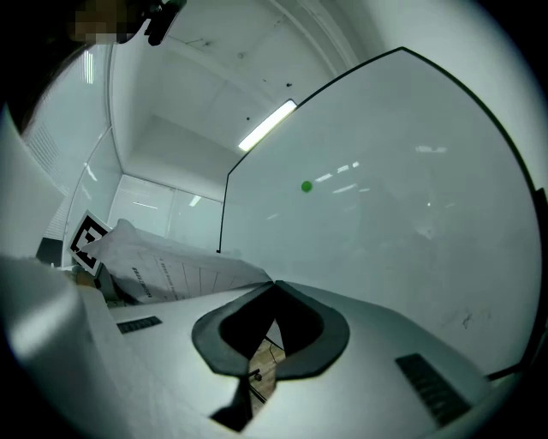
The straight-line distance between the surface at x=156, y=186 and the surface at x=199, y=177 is 39 in.
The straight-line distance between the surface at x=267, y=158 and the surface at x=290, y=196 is 11 in.
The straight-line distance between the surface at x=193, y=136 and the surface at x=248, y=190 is 136 in.
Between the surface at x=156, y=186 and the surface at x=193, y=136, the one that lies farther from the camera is the surface at x=193, y=136.
